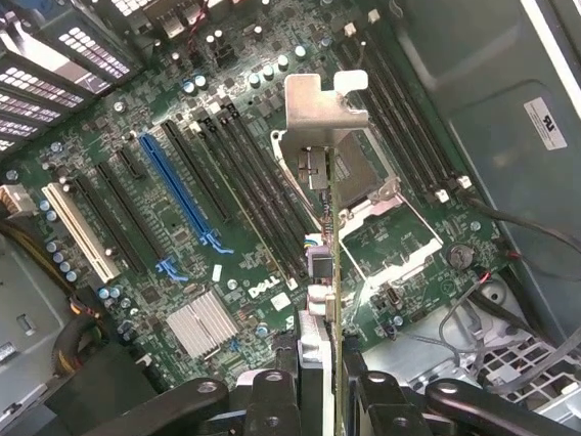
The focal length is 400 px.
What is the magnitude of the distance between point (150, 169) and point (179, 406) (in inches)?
9.99

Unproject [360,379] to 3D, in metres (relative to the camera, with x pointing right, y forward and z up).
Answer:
(0.020, 0.114, -0.046)

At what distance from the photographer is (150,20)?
28.9 centimetres

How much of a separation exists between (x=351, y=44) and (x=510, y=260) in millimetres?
219

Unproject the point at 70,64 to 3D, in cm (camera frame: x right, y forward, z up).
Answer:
(-13.7, 25.1, 9.5)

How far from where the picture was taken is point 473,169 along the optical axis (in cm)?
31.8

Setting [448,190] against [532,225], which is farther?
[448,190]

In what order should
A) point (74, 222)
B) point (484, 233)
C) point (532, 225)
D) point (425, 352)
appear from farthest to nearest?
point (425, 352) > point (484, 233) > point (74, 222) > point (532, 225)

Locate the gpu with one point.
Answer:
[334,273]

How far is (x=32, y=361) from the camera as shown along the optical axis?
0.833 ft

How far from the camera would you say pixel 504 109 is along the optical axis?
24.5 centimetres

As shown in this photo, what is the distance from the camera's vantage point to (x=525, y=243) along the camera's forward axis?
0.306 metres

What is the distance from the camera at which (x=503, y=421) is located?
0.088 meters

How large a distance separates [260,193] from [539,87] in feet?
0.645

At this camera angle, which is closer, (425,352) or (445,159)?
(445,159)

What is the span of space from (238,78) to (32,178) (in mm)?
181

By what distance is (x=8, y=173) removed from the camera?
1.034 feet

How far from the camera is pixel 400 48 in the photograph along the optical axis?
1.039 feet

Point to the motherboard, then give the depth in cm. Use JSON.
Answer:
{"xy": [151, 273], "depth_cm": 32.5}
